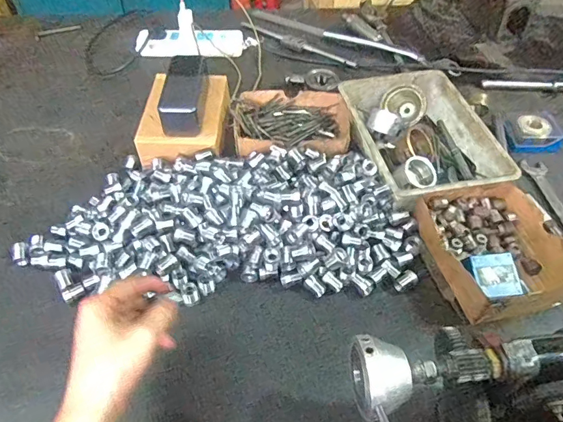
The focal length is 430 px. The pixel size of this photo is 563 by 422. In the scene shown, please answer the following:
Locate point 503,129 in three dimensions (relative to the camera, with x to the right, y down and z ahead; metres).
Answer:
(0.354, -0.131, 0.706)

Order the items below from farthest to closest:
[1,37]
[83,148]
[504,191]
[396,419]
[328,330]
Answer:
[1,37], [83,148], [504,191], [328,330], [396,419]

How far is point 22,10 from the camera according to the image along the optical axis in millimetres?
2126

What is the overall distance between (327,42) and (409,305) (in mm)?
596

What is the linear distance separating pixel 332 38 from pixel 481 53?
0.990 feet

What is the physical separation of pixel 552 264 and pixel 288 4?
7.068 feet

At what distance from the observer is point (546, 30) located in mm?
929

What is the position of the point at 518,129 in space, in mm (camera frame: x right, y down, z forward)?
(370, -128, 693)

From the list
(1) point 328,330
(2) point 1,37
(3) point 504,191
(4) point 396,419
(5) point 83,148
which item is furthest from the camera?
(2) point 1,37

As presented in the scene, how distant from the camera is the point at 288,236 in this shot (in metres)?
0.52

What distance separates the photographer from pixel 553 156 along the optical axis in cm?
68.4

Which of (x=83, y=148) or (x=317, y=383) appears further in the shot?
(x=83, y=148)

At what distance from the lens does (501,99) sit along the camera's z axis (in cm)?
78.8

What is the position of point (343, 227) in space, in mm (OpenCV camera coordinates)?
(76, 21, 537)

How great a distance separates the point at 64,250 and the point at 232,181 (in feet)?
0.74

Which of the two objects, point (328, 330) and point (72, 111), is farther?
point (72, 111)

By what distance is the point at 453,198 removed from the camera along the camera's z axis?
55.6 cm

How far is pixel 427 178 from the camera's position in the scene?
0.59 m

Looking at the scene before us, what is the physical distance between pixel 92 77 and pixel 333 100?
1.470ft

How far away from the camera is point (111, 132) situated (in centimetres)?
70.3

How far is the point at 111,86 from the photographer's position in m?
0.77

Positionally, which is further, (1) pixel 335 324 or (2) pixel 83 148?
(2) pixel 83 148

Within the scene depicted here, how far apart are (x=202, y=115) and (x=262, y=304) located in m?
0.29
